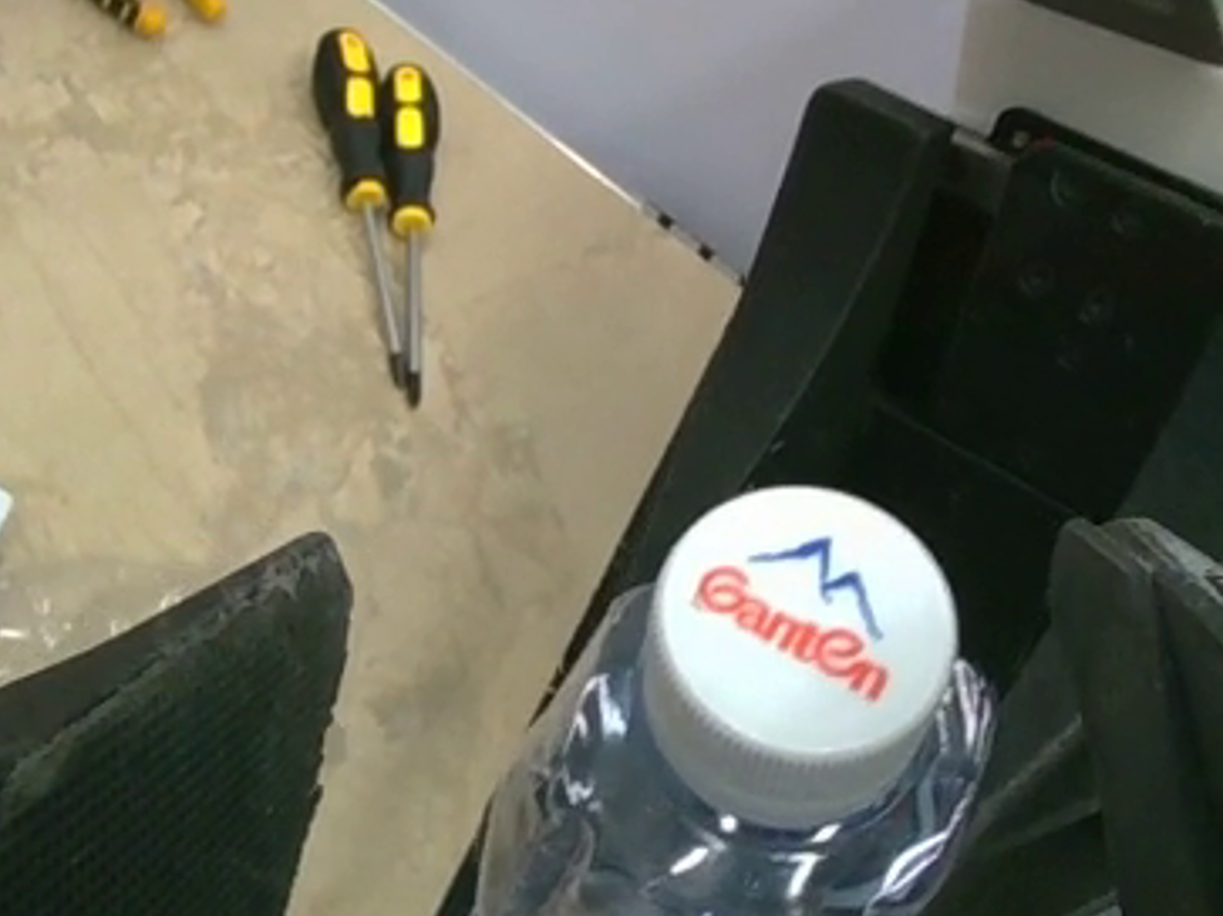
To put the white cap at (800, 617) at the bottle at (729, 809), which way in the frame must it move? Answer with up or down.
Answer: down
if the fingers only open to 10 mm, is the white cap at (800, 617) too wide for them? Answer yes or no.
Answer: Yes.
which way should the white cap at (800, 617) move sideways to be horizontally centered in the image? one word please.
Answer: left
